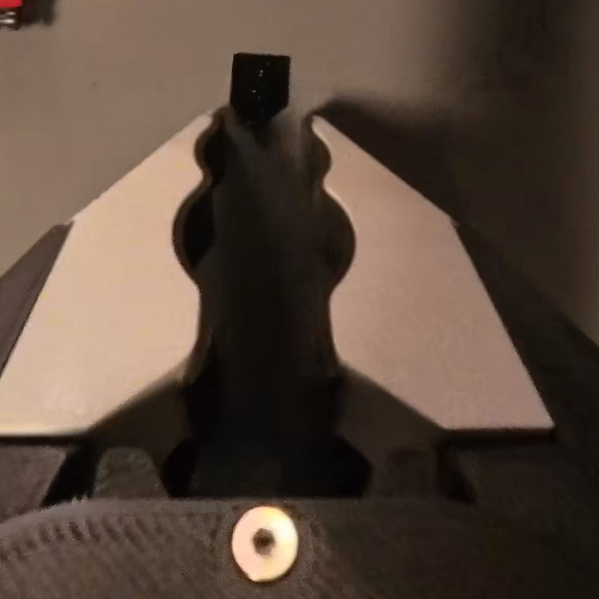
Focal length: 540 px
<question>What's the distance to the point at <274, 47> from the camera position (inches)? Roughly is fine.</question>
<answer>6 inches</answer>
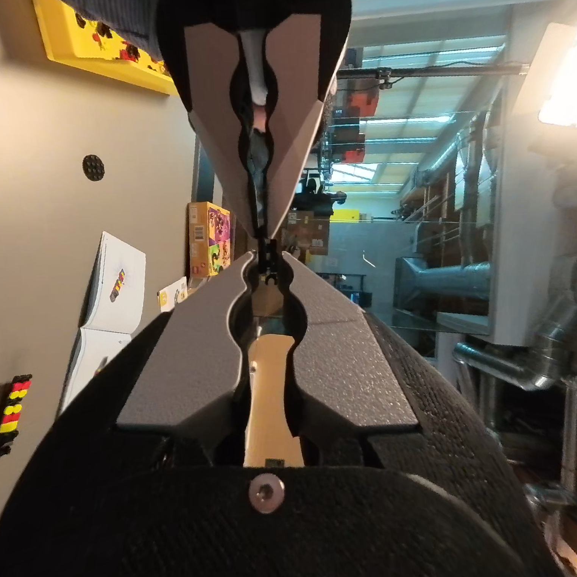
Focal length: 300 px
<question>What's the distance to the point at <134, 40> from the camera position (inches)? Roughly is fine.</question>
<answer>8 inches</answer>
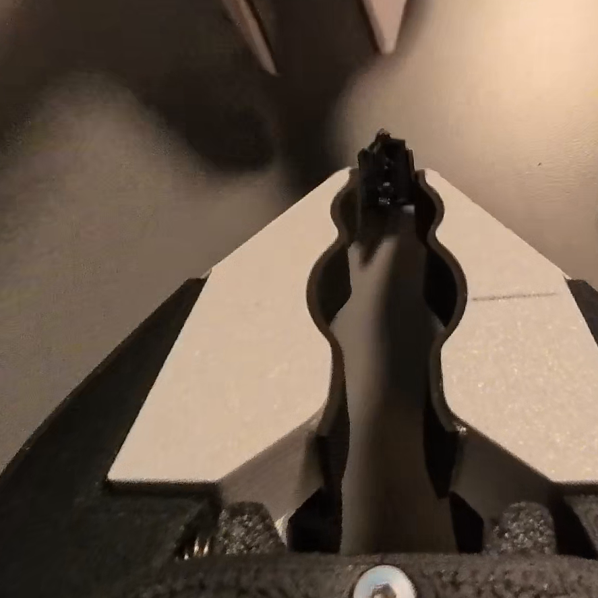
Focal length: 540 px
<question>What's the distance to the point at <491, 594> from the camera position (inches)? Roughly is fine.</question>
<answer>2 inches</answer>
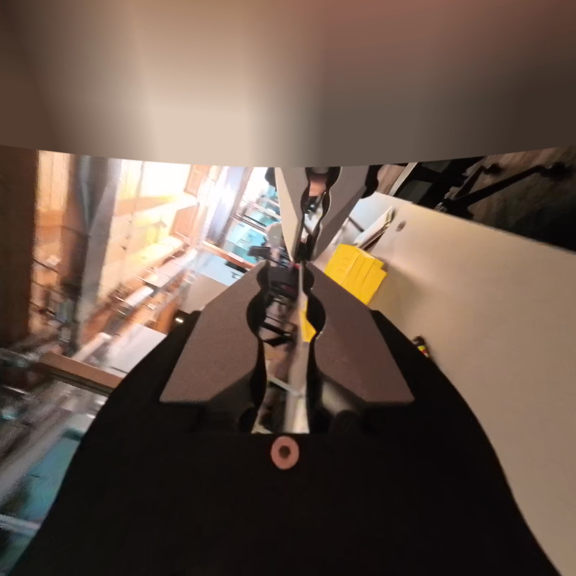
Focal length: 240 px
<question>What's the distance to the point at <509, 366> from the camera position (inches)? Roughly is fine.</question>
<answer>11 inches</answer>
